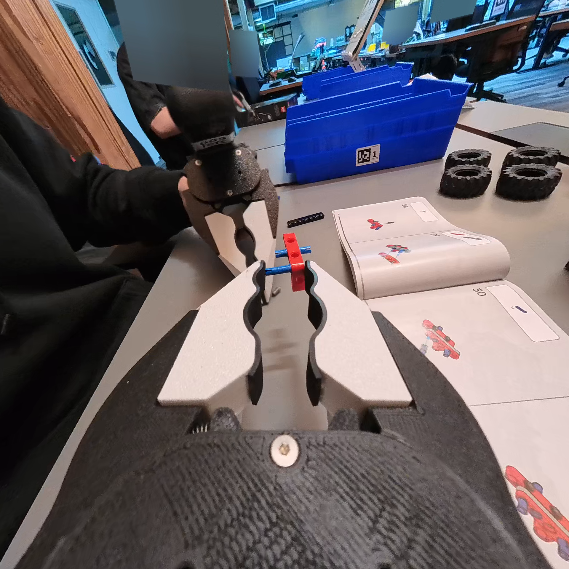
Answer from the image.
Q: Would you say the blue pin seen at 276,270 sits under 300 millimetres away from the camera?
[A] No
[B] Yes
A: [B] Yes
Q: I'm wondering how far the black beam seen at 305,219 is from pixel 555,37.
[A] 3710 millimetres
[B] 6085 millimetres
[C] 16367 millimetres
[D] 9980 millimetres
A: [B] 6085 millimetres
Q: Can you tell me which is farther away, pixel 421,368 or the red lego assembly seen at 295,261?
[A] the red lego assembly seen at 295,261
[B] pixel 421,368
A: [A] the red lego assembly seen at 295,261
Q: camera to pixel 17,413 distance pls
[A] 106 millimetres
[B] 195 millimetres
A: [B] 195 millimetres
